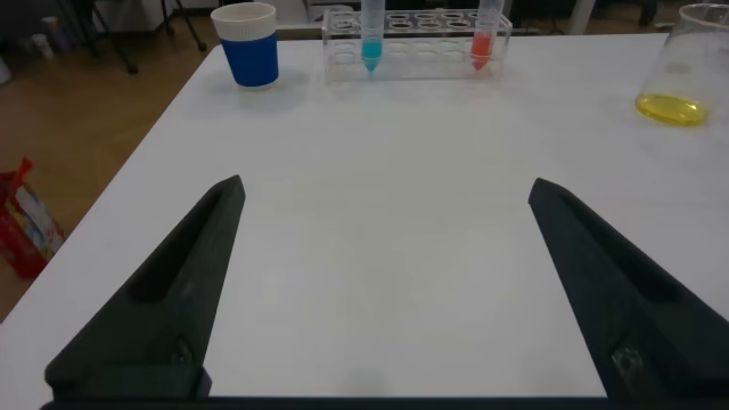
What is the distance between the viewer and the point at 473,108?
1.469 feet

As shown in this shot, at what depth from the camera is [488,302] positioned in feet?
0.84

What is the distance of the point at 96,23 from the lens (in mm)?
2644

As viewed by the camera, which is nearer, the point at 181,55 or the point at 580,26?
the point at 580,26

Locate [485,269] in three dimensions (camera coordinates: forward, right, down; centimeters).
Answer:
(27.5, 9.5, 4.9)

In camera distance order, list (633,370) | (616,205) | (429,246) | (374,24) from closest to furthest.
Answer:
(633,370)
(429,246)
(616,205)
(374,24)

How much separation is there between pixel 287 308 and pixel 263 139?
0.21 meters

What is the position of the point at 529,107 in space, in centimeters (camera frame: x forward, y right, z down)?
(44.8, 20.9, -11.8)

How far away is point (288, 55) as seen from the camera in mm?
574

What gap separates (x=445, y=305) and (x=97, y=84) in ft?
8.56

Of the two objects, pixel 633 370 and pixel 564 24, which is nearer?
pixel 633 370

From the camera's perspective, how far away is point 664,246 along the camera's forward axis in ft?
0.95

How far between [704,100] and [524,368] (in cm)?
37.8

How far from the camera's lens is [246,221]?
0.31m

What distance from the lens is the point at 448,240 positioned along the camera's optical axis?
29.6cm

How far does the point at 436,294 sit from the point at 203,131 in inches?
12.48

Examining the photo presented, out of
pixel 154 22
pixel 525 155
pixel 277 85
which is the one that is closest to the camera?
pixel 525 155

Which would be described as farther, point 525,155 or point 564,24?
point 564,24

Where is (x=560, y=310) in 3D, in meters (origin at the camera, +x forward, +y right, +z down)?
(0.250, 0.138, 0.073)

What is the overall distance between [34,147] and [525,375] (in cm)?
221.3

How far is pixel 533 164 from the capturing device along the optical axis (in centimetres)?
36.6

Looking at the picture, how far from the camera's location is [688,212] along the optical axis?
1.035 feet

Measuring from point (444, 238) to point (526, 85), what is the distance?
1.012ft
